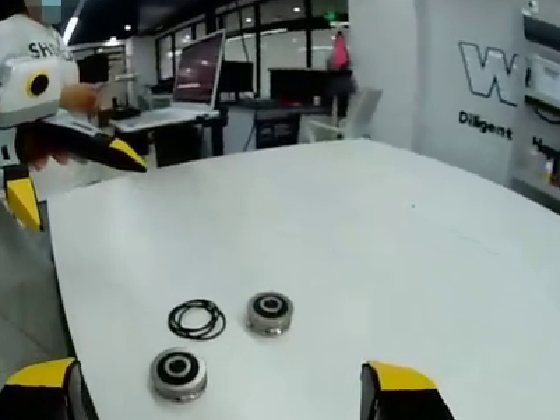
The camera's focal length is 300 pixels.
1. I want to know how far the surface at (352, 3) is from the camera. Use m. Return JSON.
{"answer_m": 1.860}
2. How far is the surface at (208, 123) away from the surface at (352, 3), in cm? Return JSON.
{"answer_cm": 192.7}
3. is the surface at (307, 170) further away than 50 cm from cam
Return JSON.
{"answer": true}
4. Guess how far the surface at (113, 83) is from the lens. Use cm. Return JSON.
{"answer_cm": 318.1}
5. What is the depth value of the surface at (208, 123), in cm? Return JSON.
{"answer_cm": 77.8}
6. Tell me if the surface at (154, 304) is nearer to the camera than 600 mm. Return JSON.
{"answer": true}
